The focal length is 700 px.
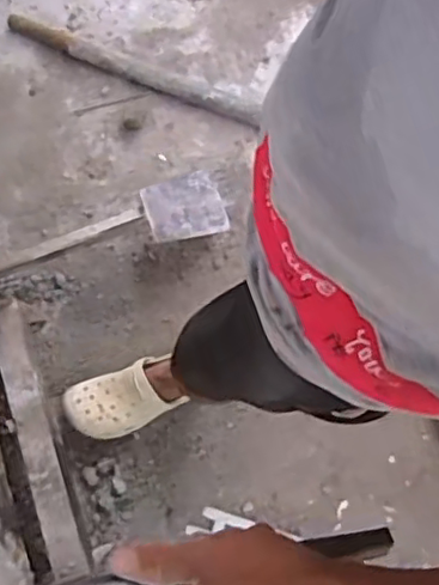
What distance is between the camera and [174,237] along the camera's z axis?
128.1cm

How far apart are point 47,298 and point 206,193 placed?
1.198 ft

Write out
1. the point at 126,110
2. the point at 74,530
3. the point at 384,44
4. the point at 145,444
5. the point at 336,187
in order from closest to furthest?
the point at 384,44 → the point at 336,187 → the point at 74,530 → the point at 145,444 → the point at 126,110

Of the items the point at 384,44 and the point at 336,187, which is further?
the point at 336,187

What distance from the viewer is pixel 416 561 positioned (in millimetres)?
1230

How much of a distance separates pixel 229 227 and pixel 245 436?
0.380 metres

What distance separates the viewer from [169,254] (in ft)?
4.481

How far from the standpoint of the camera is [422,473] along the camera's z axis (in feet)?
4.212

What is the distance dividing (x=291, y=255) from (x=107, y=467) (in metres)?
0.883

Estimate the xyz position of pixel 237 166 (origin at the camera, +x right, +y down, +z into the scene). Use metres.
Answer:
(0.035, -0.252, 1.369)

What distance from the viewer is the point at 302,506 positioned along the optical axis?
4.153 ft

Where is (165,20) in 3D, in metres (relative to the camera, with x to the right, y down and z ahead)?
(-0.114, -0.578, 1.437)

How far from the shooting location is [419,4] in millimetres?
257

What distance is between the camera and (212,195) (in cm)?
130.9

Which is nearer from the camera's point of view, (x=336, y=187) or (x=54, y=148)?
(x=336, y=187)

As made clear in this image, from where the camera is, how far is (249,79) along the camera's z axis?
140.5cm

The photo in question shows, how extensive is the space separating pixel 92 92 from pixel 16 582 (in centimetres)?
98.3

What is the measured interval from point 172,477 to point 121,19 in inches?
36.43

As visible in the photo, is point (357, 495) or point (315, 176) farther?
point (357, 495)

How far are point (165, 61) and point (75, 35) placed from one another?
0.659 ft

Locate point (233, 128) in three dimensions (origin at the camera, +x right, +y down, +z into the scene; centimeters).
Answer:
(2.8, -33.4, 139.1)

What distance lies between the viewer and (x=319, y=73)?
33.9cm

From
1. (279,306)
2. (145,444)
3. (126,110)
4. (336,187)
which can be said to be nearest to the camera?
(336,187)
